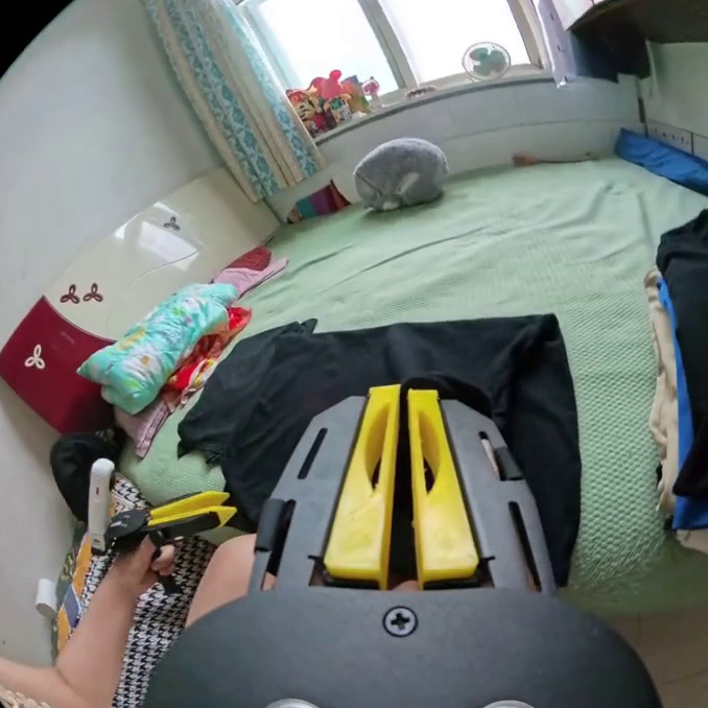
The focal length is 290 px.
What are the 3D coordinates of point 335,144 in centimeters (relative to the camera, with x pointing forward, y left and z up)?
(138.3, 14.4, 112.3)

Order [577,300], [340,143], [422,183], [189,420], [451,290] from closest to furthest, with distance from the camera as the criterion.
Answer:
1. [577,300]
2. [451,290]
3. [189,420]
4. [422,183]
5. [340,143]

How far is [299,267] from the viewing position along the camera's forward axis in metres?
1.097

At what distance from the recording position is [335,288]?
0.776 meters

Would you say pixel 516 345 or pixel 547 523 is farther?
pixel 516 345

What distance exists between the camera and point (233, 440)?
50.0 centimetres

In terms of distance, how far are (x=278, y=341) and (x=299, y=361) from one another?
10.7 centimetres

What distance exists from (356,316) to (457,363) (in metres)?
0.286

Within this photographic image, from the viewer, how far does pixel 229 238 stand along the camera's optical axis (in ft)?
4.918

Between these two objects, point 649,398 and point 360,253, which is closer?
point 649,398

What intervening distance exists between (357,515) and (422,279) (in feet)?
1.951

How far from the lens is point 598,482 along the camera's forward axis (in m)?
0.193

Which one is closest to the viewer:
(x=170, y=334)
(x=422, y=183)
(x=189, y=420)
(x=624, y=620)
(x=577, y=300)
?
(x=624, y=620)

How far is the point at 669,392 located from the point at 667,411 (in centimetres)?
2.6

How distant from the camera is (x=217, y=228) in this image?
1.447 metres

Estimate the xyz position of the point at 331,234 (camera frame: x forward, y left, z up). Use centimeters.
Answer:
(126.5, 11.2, 53.0)

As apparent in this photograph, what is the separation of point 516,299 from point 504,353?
146 mm

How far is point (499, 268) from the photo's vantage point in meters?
0.513

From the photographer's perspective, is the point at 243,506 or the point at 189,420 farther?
the point at 189,420

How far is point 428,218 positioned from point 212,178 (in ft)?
4.299

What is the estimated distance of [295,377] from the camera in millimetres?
539

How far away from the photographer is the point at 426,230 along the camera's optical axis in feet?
2.770

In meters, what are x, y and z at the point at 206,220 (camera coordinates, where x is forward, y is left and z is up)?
(1.395, 0.792, 0.708)
